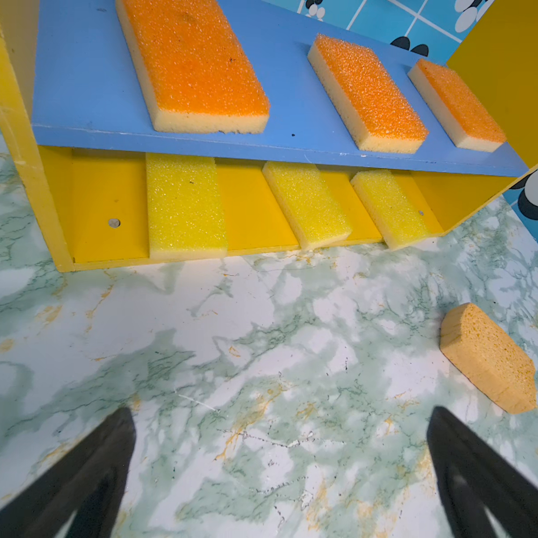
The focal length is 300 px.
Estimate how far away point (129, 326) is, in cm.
25.1
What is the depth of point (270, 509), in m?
0.230
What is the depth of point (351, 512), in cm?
25.0
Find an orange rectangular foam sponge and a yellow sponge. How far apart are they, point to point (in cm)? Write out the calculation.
Orange rectangular foam sponge: at (202, 90), depth ≈ 17.8 cm
Yellow sponge: at (184, 200), depth ≈ 29.2 cm
Offset in the image plane ≈ 6.1 cm
Depth offset = 29.2 − 17.8 = 11.4 cm
Straight-line distance = √(offset in the image plane² + depth offset²) = √(6.1² + 11.4²) = 12.9 cm
